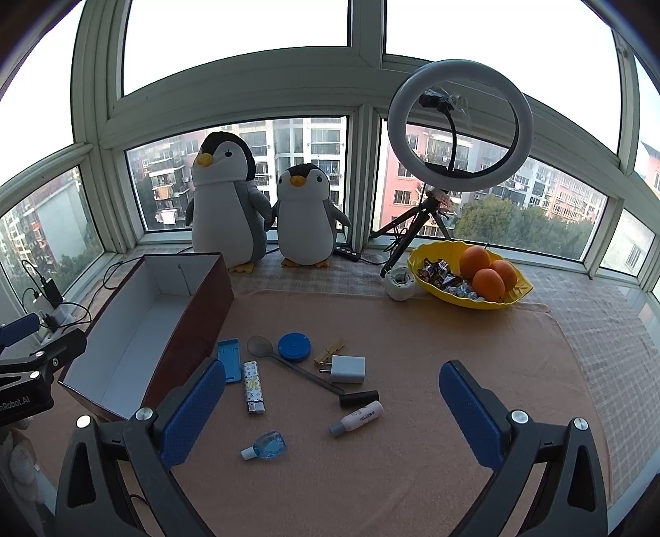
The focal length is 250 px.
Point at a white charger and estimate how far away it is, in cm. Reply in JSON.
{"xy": [347, 370], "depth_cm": 33.3}
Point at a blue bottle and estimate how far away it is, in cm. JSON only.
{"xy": [269, 444], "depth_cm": 25.8}
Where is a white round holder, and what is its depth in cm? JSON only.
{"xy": [486, 176], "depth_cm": 37.9}
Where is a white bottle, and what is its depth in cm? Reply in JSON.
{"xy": [372, 411], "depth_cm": 29.0}
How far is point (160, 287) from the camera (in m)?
0.459
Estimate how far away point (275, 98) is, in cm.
38.7
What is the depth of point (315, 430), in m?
0.286
